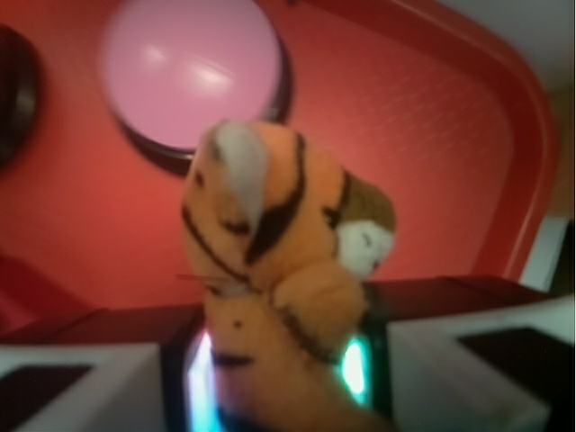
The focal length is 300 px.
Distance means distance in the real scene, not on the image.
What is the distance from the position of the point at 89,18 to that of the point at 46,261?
12.8 cm

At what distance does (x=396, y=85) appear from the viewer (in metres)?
0.148

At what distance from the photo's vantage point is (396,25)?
140 mm

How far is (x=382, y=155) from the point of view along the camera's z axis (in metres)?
0.149

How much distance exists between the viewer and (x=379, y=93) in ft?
0.484

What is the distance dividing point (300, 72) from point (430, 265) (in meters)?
0.119

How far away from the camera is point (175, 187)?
146mm

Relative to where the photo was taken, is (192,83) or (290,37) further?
(290,37)

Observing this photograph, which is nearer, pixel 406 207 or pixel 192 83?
pixel 192 83

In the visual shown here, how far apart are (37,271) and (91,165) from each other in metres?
0.062

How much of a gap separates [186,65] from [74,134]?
0.077 m

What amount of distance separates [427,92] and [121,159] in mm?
159

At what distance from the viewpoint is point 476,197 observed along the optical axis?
0.152m

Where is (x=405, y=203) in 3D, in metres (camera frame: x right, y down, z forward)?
(0.067, -0.008, 0.150)

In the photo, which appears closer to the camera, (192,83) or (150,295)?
(192,83)

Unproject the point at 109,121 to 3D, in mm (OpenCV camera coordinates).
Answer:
(-83, -50, 145)

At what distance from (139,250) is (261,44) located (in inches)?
4.32

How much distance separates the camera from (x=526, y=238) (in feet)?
0.463

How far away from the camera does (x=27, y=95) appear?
5.32 inches

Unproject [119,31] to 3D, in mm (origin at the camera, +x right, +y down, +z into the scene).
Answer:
(-60, -74, 109)

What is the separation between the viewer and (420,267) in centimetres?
15.3
